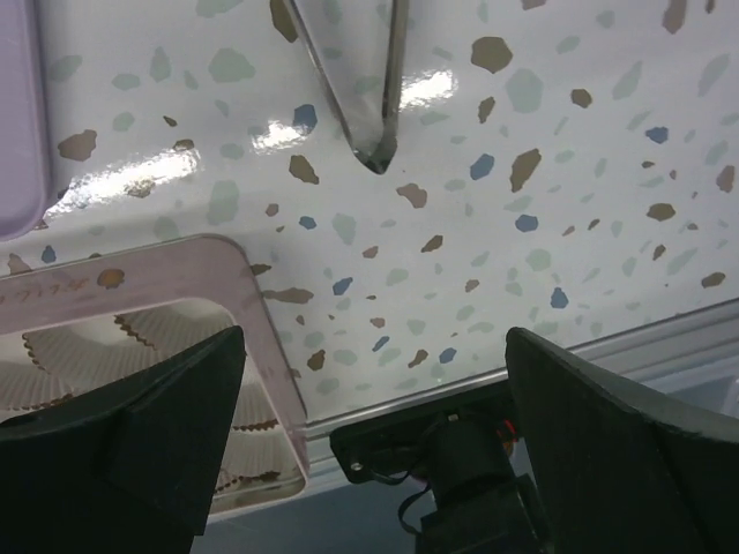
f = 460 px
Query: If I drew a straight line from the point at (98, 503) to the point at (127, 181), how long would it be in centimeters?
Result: approximately 19.5cm
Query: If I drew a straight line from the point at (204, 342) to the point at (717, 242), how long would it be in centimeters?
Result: approximately 34.8cm
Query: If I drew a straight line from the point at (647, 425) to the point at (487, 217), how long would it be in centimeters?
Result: approximately 21.2cm
